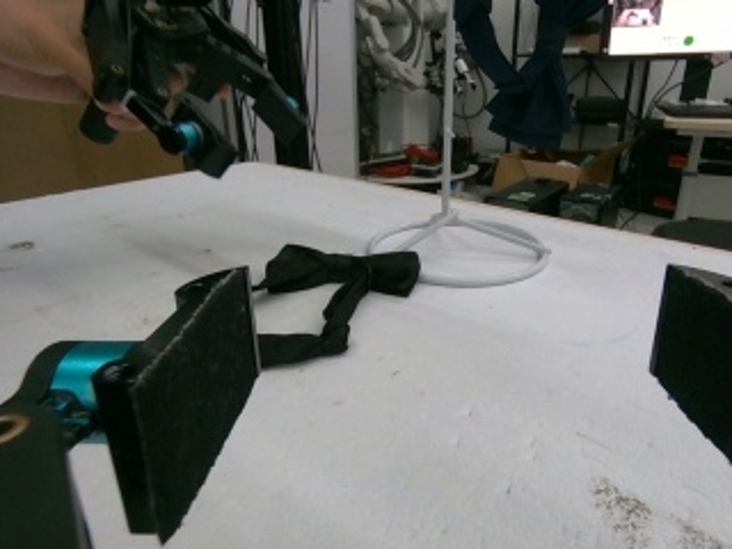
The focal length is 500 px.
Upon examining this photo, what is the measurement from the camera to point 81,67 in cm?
28.7

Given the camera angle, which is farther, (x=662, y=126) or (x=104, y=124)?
(x=662, y=126)

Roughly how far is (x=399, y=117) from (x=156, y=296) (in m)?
2.96

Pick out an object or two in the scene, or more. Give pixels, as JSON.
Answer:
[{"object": "bow tie", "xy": [335, 275]}]

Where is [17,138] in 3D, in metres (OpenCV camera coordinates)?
(-1.154, -0.453, 1.731)

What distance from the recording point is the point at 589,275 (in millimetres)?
330

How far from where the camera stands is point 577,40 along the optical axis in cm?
271.6

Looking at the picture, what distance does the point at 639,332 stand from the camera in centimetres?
25.8

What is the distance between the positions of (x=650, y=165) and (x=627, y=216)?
0.924ft

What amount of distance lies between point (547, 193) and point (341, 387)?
1636 millimetres

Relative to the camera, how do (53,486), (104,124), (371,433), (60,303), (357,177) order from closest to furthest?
1. (53,486)
2. (371,433)
3. (60,303)
4. (104,124)
5. (357,177)

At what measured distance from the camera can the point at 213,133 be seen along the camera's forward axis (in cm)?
27.6

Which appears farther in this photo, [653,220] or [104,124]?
[653,220]

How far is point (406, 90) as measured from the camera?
2.92m

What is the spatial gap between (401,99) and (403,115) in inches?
3.76

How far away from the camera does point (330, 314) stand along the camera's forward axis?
0.27m

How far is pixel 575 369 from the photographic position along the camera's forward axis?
9.07 inches

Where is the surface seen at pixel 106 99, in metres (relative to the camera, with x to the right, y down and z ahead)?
(-0.130, -0.088, 0.259)
